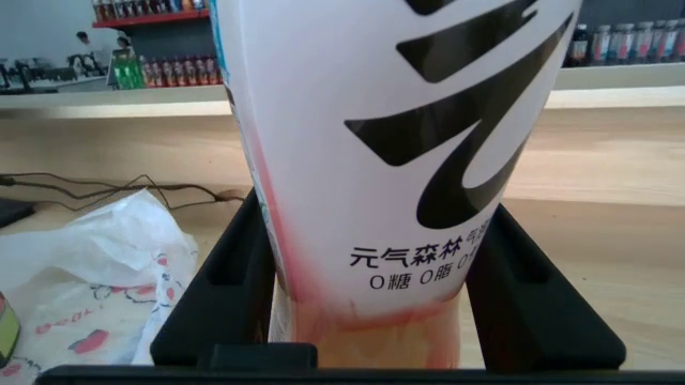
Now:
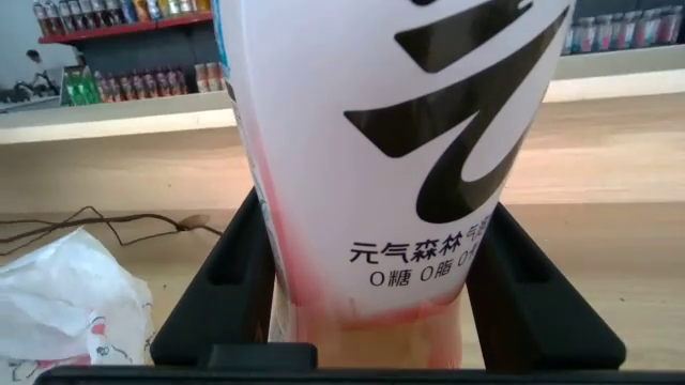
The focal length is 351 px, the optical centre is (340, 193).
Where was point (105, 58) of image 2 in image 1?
[149, 43]
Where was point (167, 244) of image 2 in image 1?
[206, 211]
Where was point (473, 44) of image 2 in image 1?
on the gripper
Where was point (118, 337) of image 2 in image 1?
[175, 271]
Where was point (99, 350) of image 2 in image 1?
[163, 276]
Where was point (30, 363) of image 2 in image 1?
[106, 288]
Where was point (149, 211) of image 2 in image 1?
[193, 182]
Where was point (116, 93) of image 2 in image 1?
[158, 77]
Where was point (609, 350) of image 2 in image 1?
on the gripper
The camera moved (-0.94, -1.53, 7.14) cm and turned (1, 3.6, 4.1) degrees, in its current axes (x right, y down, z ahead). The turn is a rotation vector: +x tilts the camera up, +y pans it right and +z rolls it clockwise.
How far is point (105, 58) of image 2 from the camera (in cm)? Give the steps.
In image 1: (149, 43)
Lens distortion: small
Without the rotation = (149, 43) rotated by (-1, -3.6, -4.1) degrees = (110, 60)
Parallax in x = 110 - 105 = 5 px, too small to triangulate
Depth ≈ 204.5 cm
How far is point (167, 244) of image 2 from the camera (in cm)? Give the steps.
In image 1: (206, 211)
Lens distortion: small
Without the rotation = (206, 211) rotated by (-1, -3.6, -4.1) degrees = (182, 228)
Parallax in y = 228 - 244 = -16 px
Pixels from centre = 228 - 193 = 35 px
Depth = (focal length · move down - pixels from centre · move ahead) / parallax = (351 · (-1.53) - 35 · 7.14) / (-16) = (-537.03 - 249.9) / (-16) = -786.93 / (-16) = 49.2 cm
